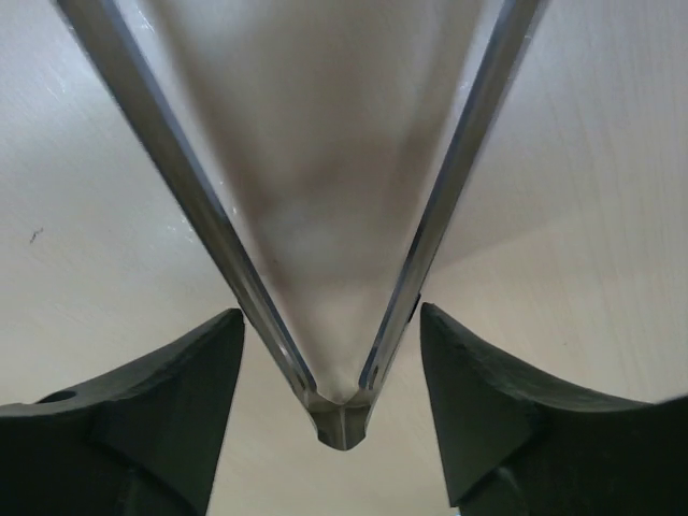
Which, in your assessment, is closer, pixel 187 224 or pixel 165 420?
pixel 165 420

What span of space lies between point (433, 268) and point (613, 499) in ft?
0.372

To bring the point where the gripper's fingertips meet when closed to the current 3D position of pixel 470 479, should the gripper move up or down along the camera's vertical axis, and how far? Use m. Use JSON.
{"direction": "down", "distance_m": 0.027}

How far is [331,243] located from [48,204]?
9.2 cm

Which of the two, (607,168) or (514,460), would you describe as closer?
(514,460)

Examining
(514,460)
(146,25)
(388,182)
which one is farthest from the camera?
(388,182)

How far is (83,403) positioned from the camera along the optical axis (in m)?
0.069

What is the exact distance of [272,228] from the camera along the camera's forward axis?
14.3 centimetres

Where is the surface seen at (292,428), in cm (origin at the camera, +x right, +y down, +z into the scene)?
(-2.8, 8.8, 22.4)

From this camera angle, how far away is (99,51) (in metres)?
0.107

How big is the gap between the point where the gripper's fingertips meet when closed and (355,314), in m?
0.024

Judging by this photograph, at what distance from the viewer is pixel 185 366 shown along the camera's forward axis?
95 mm

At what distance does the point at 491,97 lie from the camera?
0.390ft

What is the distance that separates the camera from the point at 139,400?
0.075m

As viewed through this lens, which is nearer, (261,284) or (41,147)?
(41,147)

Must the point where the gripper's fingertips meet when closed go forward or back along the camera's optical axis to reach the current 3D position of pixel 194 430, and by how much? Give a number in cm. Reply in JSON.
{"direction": "back", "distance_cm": 4.9}

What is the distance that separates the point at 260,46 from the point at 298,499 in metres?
0.274

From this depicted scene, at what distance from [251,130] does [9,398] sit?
182mm

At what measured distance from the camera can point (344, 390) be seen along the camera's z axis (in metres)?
0.203

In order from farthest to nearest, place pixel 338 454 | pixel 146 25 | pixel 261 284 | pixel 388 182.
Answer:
pixel 338 454, pixel 261 284, pixel 388 182, pixel 146 25

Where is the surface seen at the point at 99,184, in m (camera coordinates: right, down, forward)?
(-0.077, -0.024, 0.131)

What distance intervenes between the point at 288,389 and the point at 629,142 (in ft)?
0.547

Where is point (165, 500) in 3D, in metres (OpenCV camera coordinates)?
(-0.036, 0.048, 0.084)

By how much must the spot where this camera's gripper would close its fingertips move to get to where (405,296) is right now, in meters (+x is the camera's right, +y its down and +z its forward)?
(0.028, -0.006, 0.016)

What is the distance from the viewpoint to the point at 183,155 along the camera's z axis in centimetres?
12.6

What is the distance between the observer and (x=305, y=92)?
0.116 metres

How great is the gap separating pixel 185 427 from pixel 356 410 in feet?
0.432
